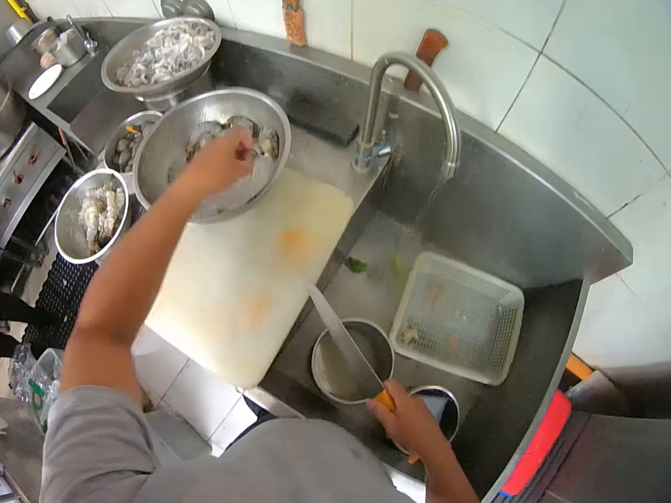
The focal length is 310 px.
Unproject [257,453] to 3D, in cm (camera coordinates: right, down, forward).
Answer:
(-8.4, 24.7, 31.4)

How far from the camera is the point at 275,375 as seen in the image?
31.08 inches

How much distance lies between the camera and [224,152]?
1.174 feet

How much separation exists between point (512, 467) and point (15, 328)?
2646 mm

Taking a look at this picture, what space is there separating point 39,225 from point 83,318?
5.843ft

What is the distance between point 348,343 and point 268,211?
28.0cm

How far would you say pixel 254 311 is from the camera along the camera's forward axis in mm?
509

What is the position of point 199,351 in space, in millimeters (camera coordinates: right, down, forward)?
(-229, 176, 481)

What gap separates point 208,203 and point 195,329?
22.5 cm

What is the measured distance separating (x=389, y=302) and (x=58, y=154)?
1.652 m

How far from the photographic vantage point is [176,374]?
3.874ft

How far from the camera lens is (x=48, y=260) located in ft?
4.314

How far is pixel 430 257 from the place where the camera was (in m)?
0.841

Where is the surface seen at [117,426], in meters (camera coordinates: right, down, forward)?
(-0.162, 0.141, 0.170)

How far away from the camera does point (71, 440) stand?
136 mm

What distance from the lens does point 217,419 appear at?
1.199 m

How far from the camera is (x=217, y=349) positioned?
1.591ft

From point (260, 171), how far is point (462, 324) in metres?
0.641
